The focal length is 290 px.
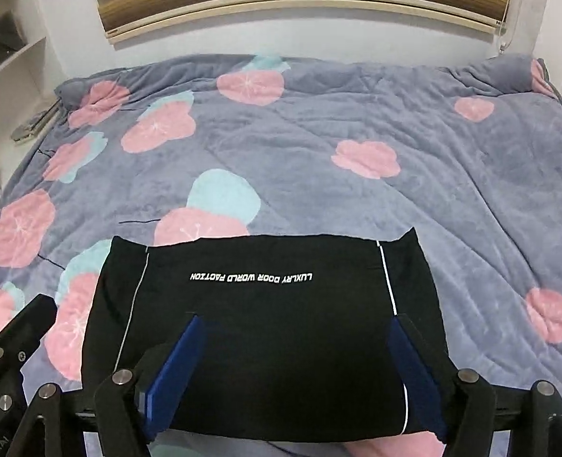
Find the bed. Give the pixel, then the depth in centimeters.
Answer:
(489, 188), 55.3 centimeters

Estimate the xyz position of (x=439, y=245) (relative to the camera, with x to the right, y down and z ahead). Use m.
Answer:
(0.302, 0.031, 0.502)

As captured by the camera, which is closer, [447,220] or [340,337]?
[340,337]

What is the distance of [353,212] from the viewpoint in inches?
22.45

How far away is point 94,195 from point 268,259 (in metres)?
0.537

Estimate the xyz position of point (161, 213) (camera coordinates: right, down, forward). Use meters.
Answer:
(-0.262, -0.034, 0.605)

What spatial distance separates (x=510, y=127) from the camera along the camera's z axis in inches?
22.06

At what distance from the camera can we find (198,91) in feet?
2.833

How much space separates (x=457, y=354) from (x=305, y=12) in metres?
0.995

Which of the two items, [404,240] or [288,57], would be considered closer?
[404,240]

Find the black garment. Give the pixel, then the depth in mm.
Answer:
(261, 335), 370 mm

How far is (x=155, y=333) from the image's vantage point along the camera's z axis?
0.376 m

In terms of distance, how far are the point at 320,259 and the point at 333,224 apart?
5.62 inches

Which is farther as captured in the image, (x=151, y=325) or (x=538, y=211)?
(x=538, y=211)

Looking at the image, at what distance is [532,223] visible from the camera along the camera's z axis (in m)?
0.456

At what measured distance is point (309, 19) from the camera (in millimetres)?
776

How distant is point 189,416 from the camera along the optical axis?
0.309 m

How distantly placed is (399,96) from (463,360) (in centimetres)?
73.0

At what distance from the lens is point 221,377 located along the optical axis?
340mm
